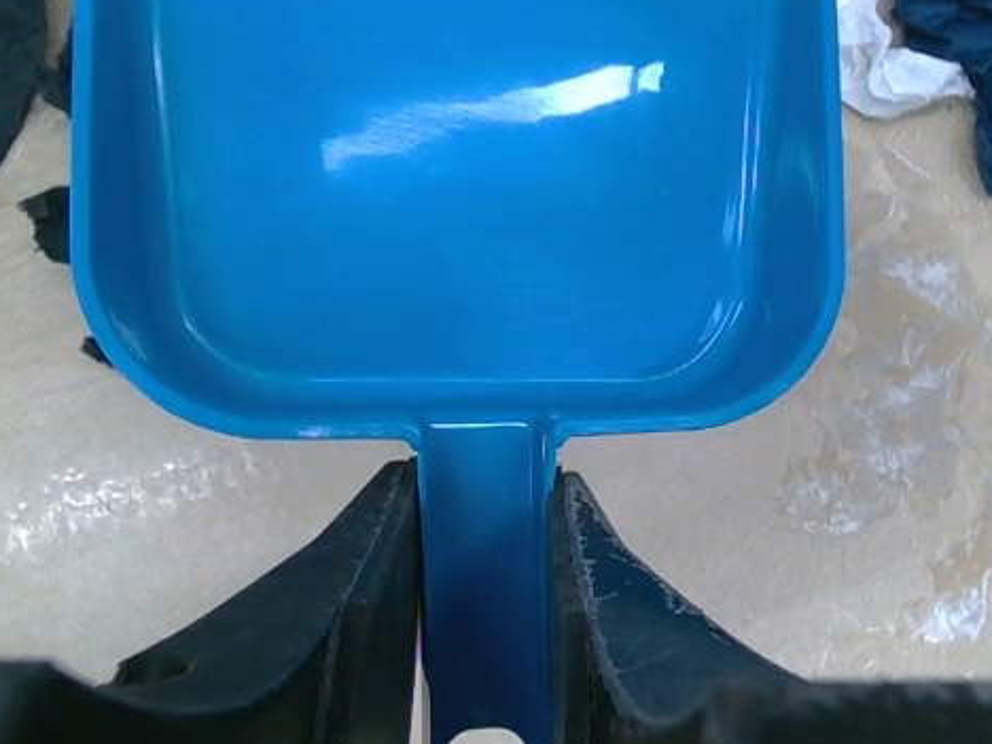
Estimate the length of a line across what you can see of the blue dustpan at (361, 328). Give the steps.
Real size ≈ 10.8 cm
Endpoints: (92, 328), (829, 328)
Size in the image = 829 - 92 = 737 px
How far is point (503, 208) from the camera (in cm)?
15.5
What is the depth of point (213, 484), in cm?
25.0
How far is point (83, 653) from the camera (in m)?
0.239
